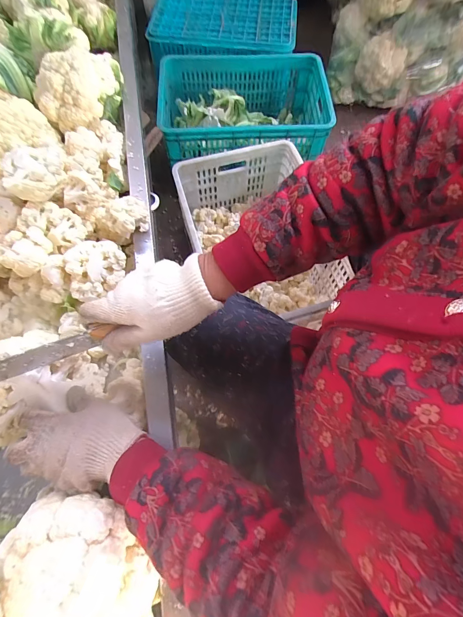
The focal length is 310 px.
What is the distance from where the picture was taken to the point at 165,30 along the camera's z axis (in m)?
1.092

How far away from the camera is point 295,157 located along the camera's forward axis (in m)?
0.908

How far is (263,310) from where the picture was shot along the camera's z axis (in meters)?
0.513

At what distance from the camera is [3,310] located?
19.93 inches

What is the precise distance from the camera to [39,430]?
1.202ft

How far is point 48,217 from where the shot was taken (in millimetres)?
487

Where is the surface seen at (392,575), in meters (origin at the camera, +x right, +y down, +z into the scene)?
(0.066, 0.110, 0.129)

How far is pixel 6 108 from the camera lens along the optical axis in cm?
55.9

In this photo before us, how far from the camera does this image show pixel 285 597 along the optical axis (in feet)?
0.589

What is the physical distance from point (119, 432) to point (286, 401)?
0.206 m

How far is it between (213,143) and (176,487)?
0.929 meters

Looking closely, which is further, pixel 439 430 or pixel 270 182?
pixel 270 182

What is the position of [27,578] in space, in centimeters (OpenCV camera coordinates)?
(-19.8, 26.2, 30.3)

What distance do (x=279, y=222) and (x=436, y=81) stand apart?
1477mm

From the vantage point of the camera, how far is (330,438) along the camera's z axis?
22.8 centimetres

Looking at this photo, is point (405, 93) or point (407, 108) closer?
point (407, 108)

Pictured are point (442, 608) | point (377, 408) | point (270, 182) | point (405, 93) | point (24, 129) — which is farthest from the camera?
point (405, 93)

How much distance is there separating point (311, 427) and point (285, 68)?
4.008ft

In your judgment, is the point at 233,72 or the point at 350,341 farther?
the point at 233,72

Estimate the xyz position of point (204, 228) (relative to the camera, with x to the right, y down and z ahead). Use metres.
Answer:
(-0.086, -0.249, 0.978)

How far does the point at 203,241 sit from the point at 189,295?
67.3cm

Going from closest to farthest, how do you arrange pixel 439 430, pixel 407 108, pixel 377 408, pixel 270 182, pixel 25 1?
pixel 439 430 → pixel 377 408 → pixel 407 108 → pixel 25 1 → pixel 270 182

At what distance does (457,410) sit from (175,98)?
1.232 m
